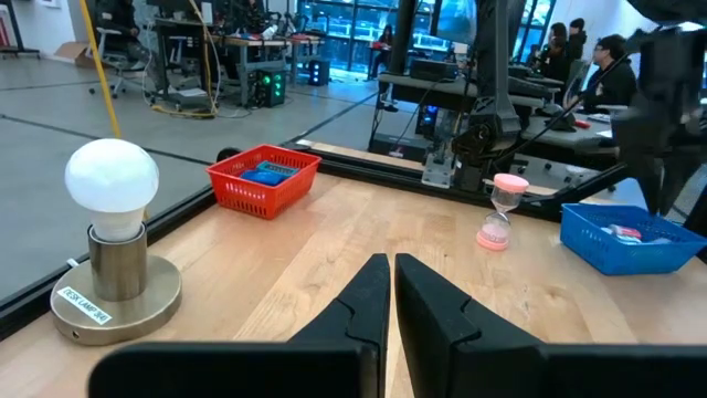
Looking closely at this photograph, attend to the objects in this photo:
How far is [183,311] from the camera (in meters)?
0.328

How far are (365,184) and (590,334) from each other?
403 millimetres

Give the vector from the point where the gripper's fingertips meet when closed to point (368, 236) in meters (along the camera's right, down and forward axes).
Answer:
(0.006, 0.026, 0.381)

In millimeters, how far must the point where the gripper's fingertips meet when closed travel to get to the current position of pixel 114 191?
231

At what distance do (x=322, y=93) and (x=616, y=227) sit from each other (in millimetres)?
5065

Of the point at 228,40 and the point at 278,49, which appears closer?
the point at 228,40

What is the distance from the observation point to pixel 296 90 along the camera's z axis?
5.328 m

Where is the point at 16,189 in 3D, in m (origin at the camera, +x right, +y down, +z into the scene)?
(-2.055, -0.081, 2.137)

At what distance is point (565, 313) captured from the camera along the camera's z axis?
0.390 m

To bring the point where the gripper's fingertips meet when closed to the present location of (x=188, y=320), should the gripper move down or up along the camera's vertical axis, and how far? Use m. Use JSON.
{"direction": "down", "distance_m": 0.086}

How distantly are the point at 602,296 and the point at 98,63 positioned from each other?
1.202 m

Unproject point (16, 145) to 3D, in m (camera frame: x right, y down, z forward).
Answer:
(-2.612, -0.442, 2.718)

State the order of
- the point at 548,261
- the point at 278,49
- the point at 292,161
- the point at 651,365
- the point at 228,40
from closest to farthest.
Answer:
the point at 651,365, the point at 548,261, the point at 292,161, the point at 228,40, the point at 278,49

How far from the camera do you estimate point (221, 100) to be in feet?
14.826

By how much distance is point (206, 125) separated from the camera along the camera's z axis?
3.629 meters

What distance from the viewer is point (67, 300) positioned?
28.7 centimetres

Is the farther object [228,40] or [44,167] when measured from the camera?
[228,40]

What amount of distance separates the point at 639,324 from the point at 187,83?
4.429 m

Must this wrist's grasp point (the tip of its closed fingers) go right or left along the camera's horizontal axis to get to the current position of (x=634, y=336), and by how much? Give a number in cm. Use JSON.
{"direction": "right", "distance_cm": 27.9}

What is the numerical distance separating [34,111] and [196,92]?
4.873 ft

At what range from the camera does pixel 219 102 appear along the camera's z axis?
14.576 ft

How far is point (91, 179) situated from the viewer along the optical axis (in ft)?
0.805

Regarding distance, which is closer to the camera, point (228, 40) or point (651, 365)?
point (651, 365)

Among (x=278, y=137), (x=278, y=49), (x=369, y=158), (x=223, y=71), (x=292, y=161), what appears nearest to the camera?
(x=292, y=161)

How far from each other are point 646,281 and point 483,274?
0.230 meters

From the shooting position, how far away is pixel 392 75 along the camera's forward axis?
1040 millimetres

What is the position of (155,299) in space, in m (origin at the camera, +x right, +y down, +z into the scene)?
(-0.176, 0.084, 0.311)
